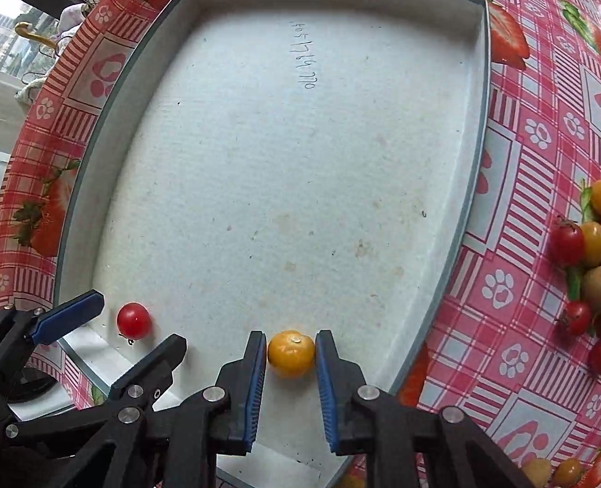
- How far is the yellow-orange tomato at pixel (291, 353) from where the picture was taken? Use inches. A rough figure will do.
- 4 in
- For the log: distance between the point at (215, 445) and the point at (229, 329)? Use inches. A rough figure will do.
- 3 in
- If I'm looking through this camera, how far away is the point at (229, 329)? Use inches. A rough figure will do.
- 6 in
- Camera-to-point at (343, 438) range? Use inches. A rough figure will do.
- 2 in
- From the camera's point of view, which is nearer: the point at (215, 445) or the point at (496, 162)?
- the point at (215, 445)
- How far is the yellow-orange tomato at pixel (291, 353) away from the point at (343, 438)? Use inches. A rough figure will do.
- 2 in
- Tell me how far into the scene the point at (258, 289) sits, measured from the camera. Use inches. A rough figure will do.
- 6 in
